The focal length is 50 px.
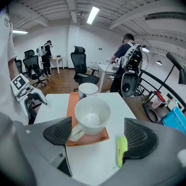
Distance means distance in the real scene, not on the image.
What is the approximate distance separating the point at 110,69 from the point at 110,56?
2780 mm

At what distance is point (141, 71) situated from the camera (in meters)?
1.141

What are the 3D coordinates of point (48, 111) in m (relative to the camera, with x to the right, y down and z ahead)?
(-0.255, 0.107, 0.265)

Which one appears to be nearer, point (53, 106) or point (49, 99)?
point (53, 106)

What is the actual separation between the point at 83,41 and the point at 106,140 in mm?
4073

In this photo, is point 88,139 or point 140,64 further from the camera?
point 140,64

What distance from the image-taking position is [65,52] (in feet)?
9.605

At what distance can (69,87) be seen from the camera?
1.986 m

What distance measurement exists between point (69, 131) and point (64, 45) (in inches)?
173.54

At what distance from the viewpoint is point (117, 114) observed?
310 millimetres

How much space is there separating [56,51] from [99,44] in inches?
111.25

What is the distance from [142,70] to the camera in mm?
1121

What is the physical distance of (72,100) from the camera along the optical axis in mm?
264

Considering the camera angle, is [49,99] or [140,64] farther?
[140,64]

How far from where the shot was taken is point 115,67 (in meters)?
1.174

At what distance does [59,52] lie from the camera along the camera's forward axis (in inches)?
113.79

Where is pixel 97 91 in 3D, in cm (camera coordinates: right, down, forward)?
(1.6, -0.7, 19.7)
